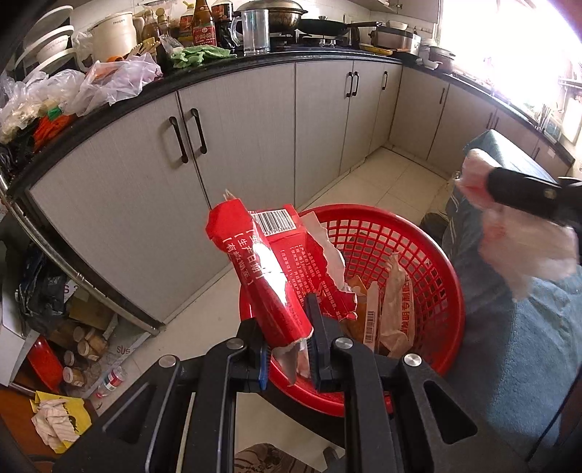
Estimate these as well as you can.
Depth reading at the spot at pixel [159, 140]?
About 39.9 cm from the camera.
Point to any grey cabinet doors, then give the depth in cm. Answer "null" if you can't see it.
[153, 189], 45.7 cm
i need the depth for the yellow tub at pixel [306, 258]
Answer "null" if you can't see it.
null
